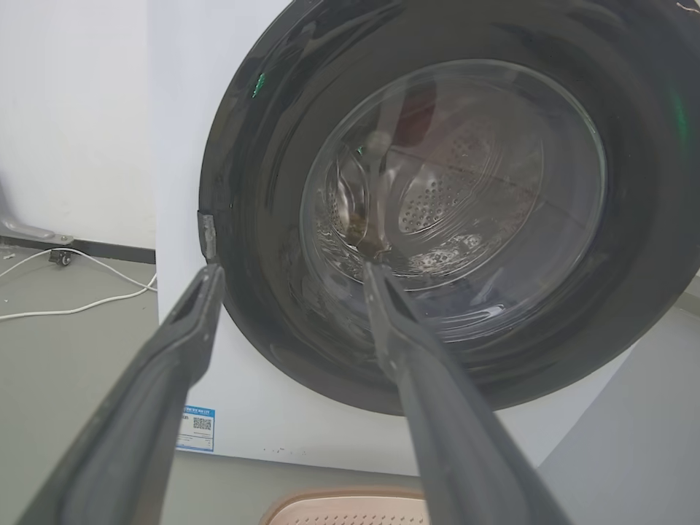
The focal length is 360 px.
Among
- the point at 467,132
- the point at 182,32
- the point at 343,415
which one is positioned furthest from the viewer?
the point at 343,415

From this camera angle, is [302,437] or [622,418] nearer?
[302,437]

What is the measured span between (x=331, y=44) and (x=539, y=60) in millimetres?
175

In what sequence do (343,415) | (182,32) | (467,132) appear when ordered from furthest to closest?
(343,415)
(467,132)
(182,32)

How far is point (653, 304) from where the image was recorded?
410 mm

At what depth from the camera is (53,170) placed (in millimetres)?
906

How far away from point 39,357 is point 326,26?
90.1cm

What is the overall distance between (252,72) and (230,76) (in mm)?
25

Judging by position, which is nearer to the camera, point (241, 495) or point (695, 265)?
point (695, 265)

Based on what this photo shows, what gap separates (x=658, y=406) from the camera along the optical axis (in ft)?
3.07

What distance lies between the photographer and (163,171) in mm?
334

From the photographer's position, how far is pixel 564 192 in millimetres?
402

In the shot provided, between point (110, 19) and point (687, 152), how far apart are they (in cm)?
104.4

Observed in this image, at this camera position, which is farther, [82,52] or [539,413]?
[82,52]

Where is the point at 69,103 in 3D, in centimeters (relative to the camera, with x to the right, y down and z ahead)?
(-72.6, -41.4, 81.5)

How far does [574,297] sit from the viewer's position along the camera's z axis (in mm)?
431

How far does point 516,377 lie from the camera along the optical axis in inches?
18.47

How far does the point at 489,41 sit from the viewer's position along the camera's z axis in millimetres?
299

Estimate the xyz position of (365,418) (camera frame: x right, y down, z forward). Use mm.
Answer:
(22, 237, 555)

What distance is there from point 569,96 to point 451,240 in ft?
0.63

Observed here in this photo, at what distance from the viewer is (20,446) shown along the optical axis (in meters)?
0.55

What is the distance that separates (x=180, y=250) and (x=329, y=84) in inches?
9.29

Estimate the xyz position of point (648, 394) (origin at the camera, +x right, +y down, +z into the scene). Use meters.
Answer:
(0.745, 0.332, 0.970)
